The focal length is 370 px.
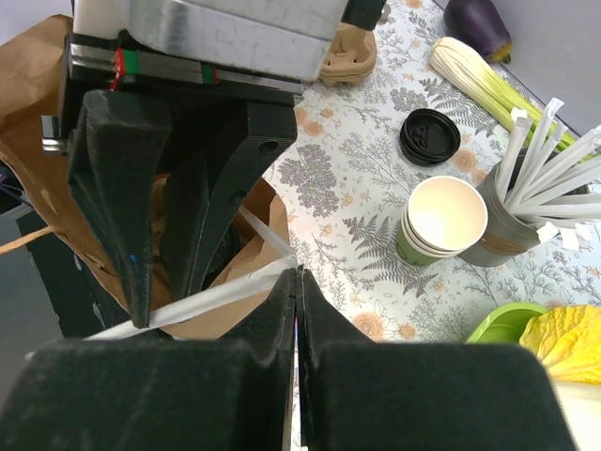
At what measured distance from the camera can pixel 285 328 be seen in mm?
88

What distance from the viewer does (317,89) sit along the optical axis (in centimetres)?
64.9

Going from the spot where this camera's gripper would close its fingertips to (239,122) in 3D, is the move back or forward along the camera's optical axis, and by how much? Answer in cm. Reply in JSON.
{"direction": "back", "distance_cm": 1.8}

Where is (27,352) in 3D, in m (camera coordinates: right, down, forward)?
(-0.383, 0.172, 0.511)

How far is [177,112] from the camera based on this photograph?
128mm

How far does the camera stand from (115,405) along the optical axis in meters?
0.031

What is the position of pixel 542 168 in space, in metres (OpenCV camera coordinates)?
(0.284, -0.072, 0.429)

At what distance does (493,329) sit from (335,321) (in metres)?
0.479

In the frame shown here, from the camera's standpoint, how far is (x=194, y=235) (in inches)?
6.45

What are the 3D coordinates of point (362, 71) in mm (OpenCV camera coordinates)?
(100, -253, 590)

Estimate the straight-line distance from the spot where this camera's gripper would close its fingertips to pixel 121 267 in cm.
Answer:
7.9

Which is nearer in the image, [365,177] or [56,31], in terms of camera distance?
[56,31]

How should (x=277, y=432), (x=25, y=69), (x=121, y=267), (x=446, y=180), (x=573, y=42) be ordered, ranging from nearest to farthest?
(x=277, y=432), (x=121, y=267), (x=25, y=69), (x=446, y=180), (x=573, y=42)

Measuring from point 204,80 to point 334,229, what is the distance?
17.81 inches

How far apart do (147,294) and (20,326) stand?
499 mm

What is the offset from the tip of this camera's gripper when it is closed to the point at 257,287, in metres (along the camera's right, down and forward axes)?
(-0.018, 0.006, 0.014)

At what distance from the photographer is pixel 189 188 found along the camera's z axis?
16.5 centimetres

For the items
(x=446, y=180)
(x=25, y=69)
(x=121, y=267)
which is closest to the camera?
(x=121, y=267)

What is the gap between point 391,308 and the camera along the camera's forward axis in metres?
0.518

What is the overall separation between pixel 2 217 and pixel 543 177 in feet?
2.565

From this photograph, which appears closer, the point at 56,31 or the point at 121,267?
the point at 121,267

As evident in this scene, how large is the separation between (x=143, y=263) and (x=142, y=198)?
0.034 meters

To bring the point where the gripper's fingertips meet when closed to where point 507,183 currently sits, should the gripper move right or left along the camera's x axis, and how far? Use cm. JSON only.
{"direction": "right", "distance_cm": 24.5}

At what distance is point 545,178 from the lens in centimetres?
43.1

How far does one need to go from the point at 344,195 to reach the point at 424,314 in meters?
0.211

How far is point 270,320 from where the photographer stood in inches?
3.63

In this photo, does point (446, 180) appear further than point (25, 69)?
Yes
